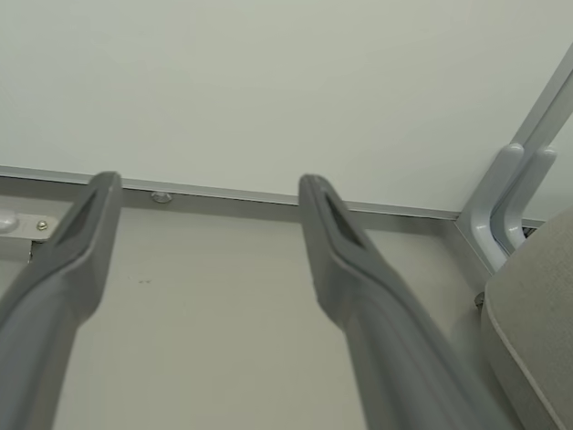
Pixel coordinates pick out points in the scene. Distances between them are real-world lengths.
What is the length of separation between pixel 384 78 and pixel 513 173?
0.997 feet

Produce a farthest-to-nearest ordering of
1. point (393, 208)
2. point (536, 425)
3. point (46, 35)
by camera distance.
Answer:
1. point (393, 208)
2. point (536, 425)
3. point (46, 35)

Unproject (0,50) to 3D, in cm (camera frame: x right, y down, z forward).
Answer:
(-35.7, -20.5, 49.1)

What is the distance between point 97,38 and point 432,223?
703 mm

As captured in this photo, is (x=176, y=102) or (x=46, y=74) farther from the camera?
(x=176, y=102)

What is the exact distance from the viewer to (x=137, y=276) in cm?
63.7

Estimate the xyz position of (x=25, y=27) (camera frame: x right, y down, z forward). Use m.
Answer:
(-0.317, -0.229, 0.482)

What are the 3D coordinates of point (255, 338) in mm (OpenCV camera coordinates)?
(-44, 165, 628)

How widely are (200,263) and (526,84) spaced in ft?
1.80

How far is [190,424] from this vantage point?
0.52 m

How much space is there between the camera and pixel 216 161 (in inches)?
26.96

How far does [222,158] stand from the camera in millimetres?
685

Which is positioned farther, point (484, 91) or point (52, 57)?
point (484, 91)

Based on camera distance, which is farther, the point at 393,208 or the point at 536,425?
the point at 393,208

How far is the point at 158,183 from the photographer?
69.0 centimetres

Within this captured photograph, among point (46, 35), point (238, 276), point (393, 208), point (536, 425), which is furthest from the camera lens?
point (393, 208)

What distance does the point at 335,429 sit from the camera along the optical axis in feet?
1.87

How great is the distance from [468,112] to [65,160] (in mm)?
612

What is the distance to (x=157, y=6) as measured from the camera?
0.51m

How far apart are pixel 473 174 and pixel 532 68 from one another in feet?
0.62

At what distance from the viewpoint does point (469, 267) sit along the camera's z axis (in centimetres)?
85.9

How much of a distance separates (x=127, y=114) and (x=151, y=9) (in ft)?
0.50

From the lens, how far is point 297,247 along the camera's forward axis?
0.78 meters
